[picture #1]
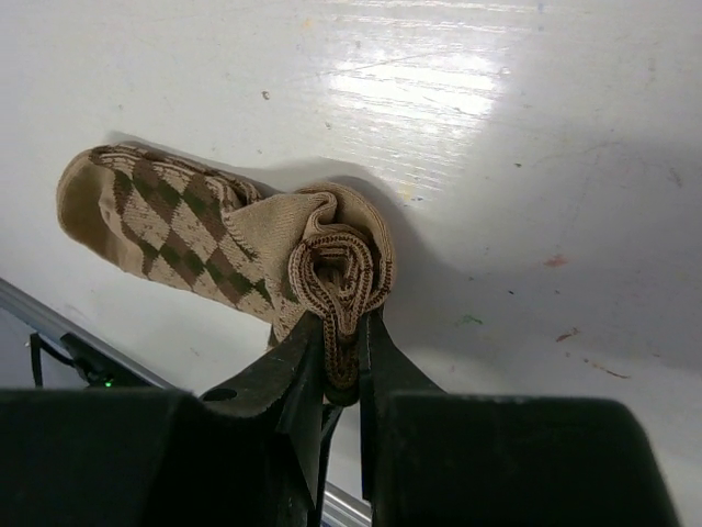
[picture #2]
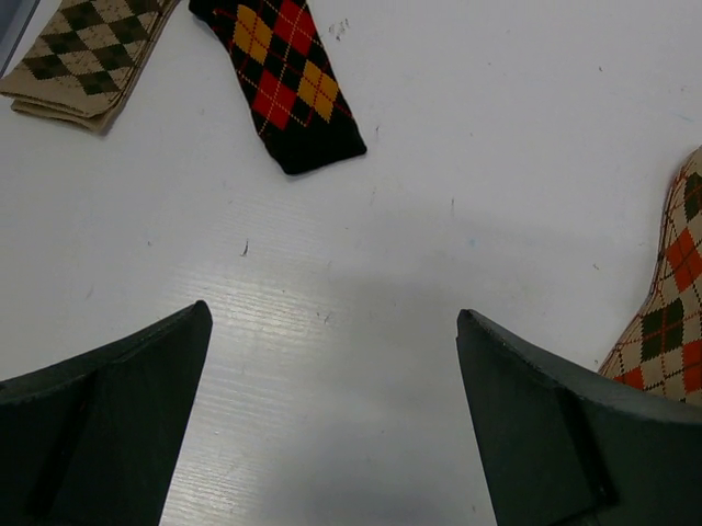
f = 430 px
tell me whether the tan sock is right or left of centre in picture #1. left
